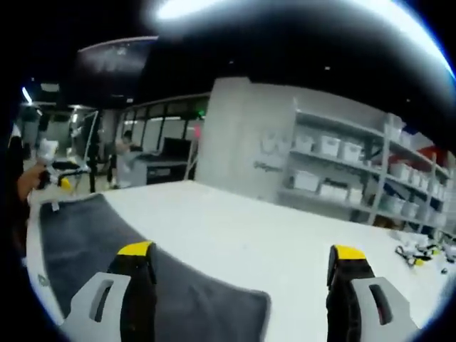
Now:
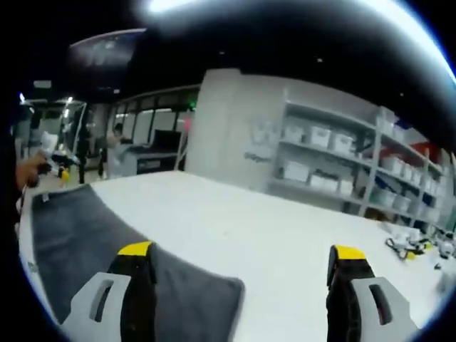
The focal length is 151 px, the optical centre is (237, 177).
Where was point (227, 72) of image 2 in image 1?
[236, 80]
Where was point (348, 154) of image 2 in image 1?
[357, 163]
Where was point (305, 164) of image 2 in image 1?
[315, 173]
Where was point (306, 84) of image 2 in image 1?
[314, 92]
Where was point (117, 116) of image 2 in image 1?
[126, 123]
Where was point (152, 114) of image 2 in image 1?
[161, 122]
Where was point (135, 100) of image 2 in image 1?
[145, 107]
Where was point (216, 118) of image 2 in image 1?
[226, 127]
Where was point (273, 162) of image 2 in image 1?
[284, 172]
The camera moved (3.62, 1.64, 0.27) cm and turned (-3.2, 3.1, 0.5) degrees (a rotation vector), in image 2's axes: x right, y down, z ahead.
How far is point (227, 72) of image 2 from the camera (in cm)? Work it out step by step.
In image 1: (236, 80)
Lens distortion: too large to triangulate
Depth ≈ 281.0 cm
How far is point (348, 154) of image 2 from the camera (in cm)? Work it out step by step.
In image 1: (357, 163)
Lens distortion: too large to triangulate
Depth ≈ 174.8 cm
